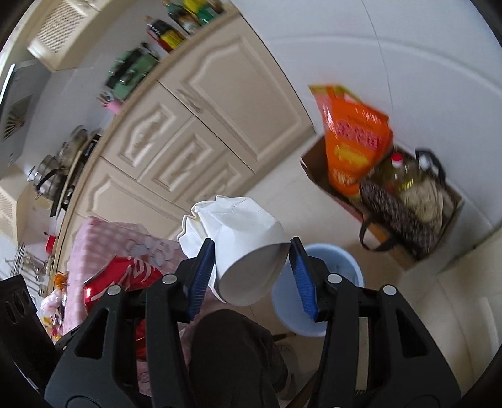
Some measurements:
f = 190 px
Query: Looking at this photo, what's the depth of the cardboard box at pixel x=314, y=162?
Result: Around 76.5 cm
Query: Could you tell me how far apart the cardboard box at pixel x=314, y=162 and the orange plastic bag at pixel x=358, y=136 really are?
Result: Around 27.4 cm
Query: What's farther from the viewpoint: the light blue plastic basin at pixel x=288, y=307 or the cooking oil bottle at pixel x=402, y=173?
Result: The light blue plastic basin
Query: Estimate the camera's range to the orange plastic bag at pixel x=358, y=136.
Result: Around 50.2 cm
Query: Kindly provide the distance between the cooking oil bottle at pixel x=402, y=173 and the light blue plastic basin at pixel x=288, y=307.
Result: Around 49.0 cm
